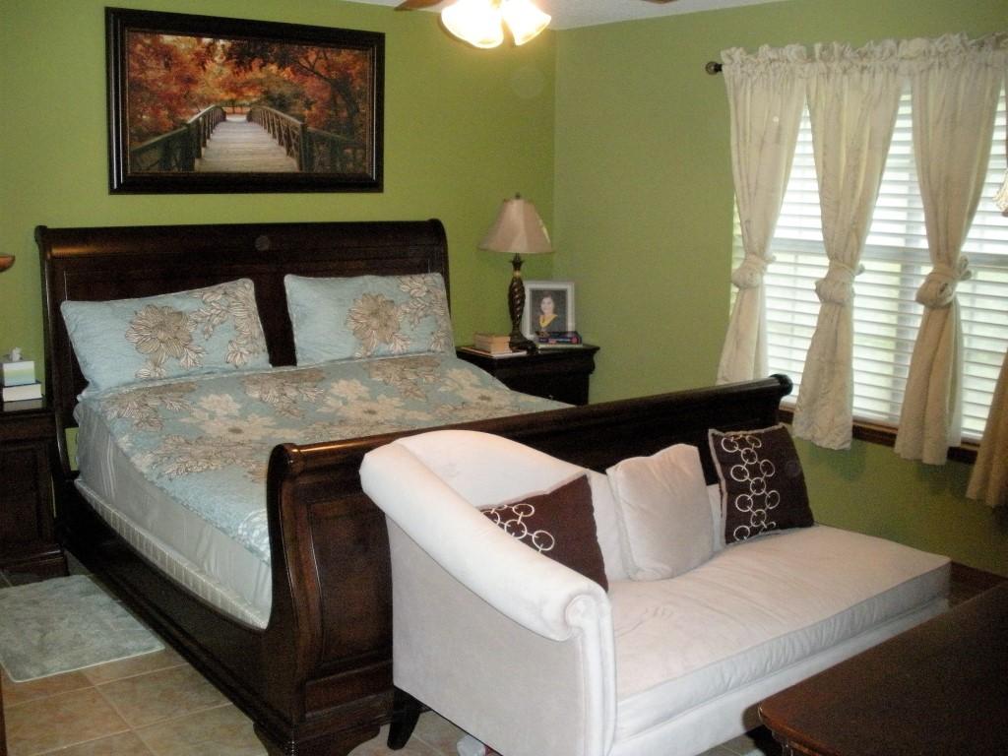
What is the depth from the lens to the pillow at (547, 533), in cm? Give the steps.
Opposite edges: (568, 481), (606, 590)
Actual span across the view ≈ 30.6 cm
Span in pixels = sqrt((606 - 568)^2 + (590 - 481)^2) = 115 px
Focal length ≈ 1050 px
Depth = focal length * actual span / span in pixels = 1050 * 30.6 / 115 = 279.4 cm
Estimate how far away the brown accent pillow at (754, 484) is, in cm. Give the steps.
Opposite edges: (754, 429), (770, 533)
Actual span across the view ≈ 34.6 cm
Span in pixels = sqrt((770 - 754)^2 + (533 - 429)^2) = 105 px
Depth = focal length * actual span / span in pixels = 1050 * 34.6 / 105 = 346.0 cm
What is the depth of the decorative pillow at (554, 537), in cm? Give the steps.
Opposite edges: (567, 481), (604, 591)
Actual span across the view ≈ 30.5 cm
Span in pixels = sqrt((604 - 567)^2 + (591 - 481)^2) = 116 px
Depth = focal length * actual span / span in pixels = 1050 * 30.5 / 116 = 276.1 cm
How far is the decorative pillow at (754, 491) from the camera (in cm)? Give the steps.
Opposite edges: (752, 430), (769, 533)
Actual span across the view ≈ 34.7 cm
Span in pixels = sqrt((769 - 752)^2 + (533 - 430)^2) = 104 px
Depth = focal length * actual span / span in pixels = 1050 * 34.7 / 104 = 350.3 cm
